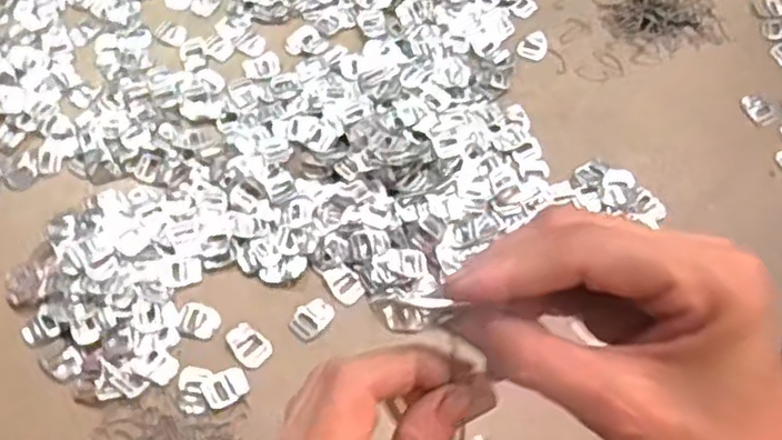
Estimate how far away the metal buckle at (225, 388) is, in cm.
68.7
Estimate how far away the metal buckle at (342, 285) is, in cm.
73.9
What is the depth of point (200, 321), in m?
0.721
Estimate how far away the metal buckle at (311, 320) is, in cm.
72.7
